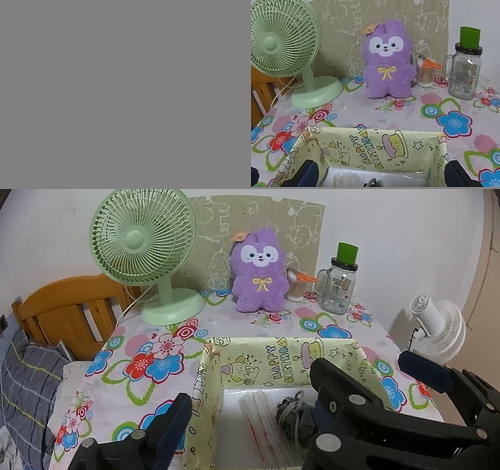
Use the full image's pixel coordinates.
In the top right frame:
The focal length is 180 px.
<question>What's the distance to the green desk fan seen at (283, 47) from the camera position in mm?</question>
<answer>roughly 318 millimeters</answer>
<question>Find the true width of the purple plush toy seen at (388, 64). Measure in mm.</question>
<answer>roughly 127 millimeters</answer>
<question>The purple plush toy seen at (388, 64) — depth in mm?</question>
<answer>roughly 427 millimeters</answer>
<question>Give the 3D distance separating the purple plush toy seen at (388, 64) and the green desk fan seen at (283, 47). Measure in mm.</question>
<answer>roughly 256 millimeters</answer>
